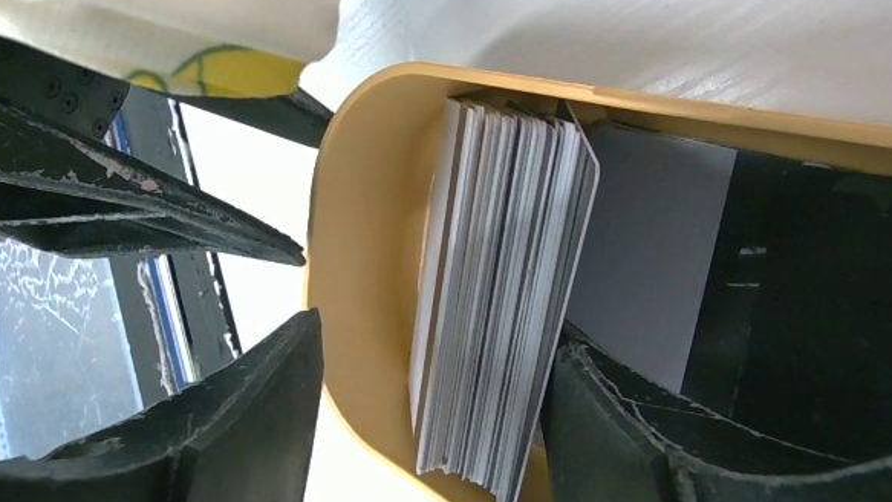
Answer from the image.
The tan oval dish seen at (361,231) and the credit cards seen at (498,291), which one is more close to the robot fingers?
The credit cards, it's closer.
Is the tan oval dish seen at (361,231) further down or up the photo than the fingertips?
In the photo, the tan oval dish seen at (361,231) appears further up.
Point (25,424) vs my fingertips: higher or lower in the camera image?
Point (25,424) is lower in the camera image.
